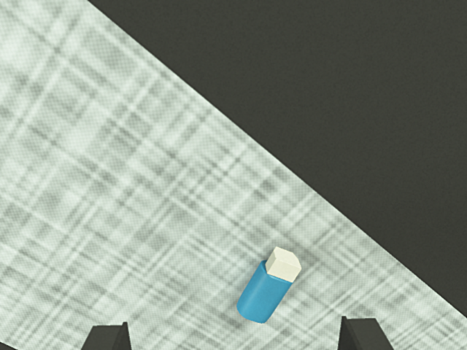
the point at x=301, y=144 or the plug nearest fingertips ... plug
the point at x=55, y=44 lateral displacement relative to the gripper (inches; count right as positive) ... -3.3
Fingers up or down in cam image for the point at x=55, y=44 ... up
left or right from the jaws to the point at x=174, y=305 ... left
